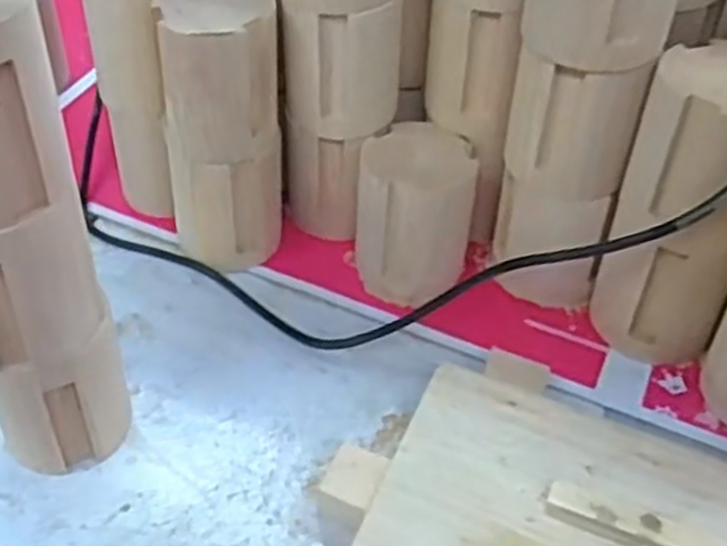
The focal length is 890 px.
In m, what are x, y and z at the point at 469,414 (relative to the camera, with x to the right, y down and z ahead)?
(0.061, 0.083, 0.541)

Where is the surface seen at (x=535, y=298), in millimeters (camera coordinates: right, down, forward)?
(120, 17, 644)

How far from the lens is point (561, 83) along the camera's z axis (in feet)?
1.72

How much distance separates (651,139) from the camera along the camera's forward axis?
0.53m

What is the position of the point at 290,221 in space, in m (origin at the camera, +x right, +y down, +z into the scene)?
(-0.057, -0.040, 0.684)

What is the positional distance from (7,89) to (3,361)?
160mm

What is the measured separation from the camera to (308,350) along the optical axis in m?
0.61

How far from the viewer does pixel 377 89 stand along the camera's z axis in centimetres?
61.3

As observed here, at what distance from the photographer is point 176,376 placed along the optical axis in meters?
0.59

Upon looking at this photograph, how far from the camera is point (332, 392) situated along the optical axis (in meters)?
0.59

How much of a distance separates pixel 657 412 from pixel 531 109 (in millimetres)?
205

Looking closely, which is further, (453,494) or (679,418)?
(679,418)

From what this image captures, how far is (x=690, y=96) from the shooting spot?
48.6cm

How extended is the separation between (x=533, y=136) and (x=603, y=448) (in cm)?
18.9

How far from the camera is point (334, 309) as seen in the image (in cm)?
63.0

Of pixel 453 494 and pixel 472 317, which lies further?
pixel 472 317

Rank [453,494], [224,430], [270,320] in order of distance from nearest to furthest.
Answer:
[453,494] → [224,430] → [270,320]

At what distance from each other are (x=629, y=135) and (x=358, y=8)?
180 mm

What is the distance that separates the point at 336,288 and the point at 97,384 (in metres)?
0.21

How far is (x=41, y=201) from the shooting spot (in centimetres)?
40.3

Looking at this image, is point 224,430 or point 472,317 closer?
point 224,430

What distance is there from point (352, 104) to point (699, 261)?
0.24 m

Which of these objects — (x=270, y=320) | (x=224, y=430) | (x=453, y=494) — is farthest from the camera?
(x=270, y=320)
